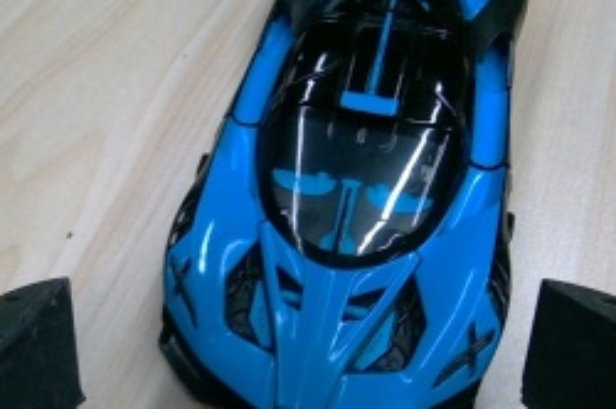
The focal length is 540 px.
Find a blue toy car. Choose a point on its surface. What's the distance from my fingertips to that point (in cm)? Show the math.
Where the fingertips would meet: at (299, 304), depth ≈ 11.4 cm
Blue toy car: at (336, 267), depth ≈ 10.7 cm
Ahead = object depth - fingertip depth = 10.7 - 11.4 = -0.7 cm
Right of the fingertips ≈ 0.7 cm
Down from the fingertips ≈ -0.8 cm
Total distance = sqrt(ahead^2 + right^2 + down^2) = sqrt((-0.7)^2 + 0.7^2 + (-0.8)^2) = 1.3 cm
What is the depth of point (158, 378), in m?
0.119
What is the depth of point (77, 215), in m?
0.140
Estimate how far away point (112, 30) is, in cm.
17.3
